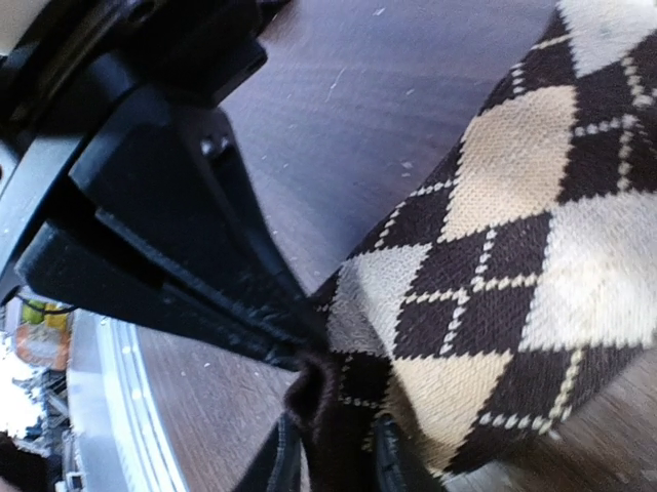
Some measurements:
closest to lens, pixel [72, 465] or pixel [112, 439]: Pixel [112, 439]
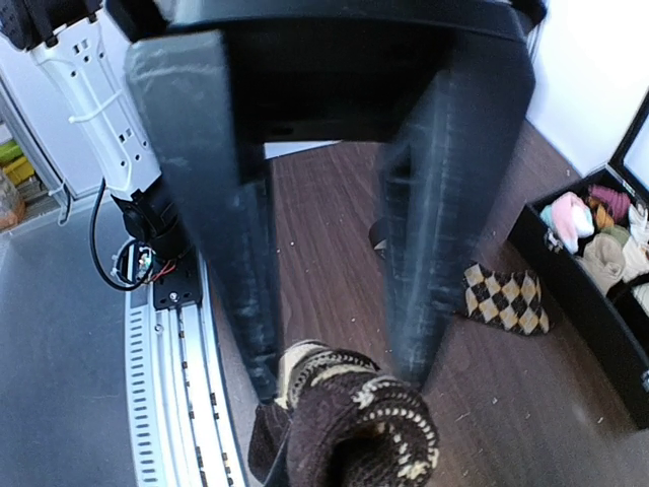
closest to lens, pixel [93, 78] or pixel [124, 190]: Pixel [93, 78]
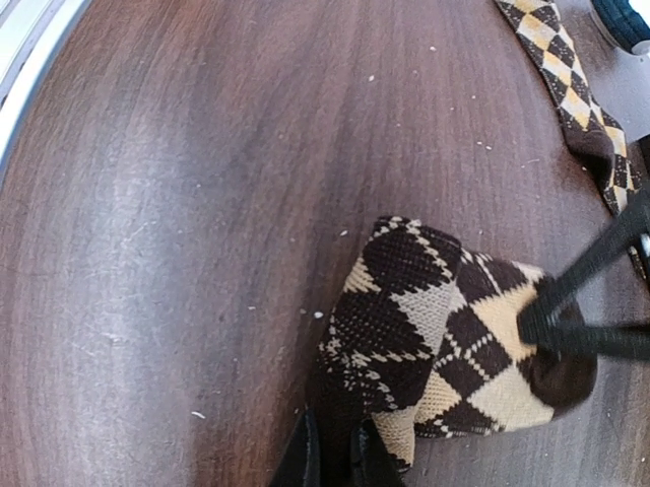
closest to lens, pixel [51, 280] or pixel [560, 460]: Pixel [51, 280]
